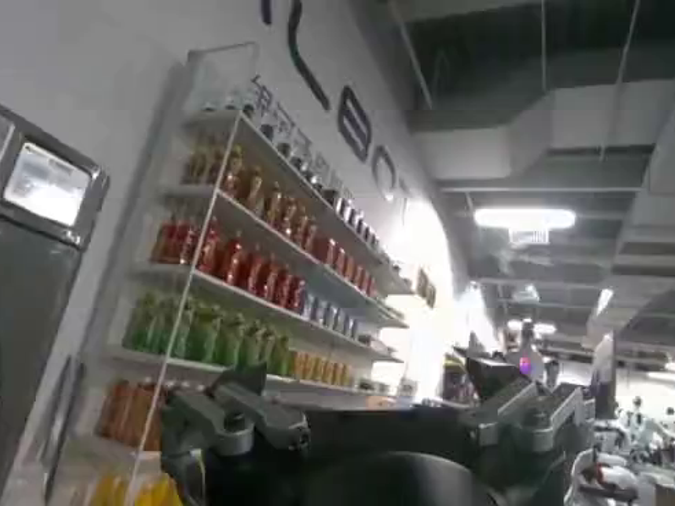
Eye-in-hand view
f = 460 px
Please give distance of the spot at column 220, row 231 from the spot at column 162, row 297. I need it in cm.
37.0 cm

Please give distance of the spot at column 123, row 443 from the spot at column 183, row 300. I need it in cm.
52.9 cm

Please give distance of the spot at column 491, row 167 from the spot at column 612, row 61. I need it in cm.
161.8 cm

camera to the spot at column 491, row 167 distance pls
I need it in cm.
548.7 cm

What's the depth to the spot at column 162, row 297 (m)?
1.776 m

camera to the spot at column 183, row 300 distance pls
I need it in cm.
165.5 cm

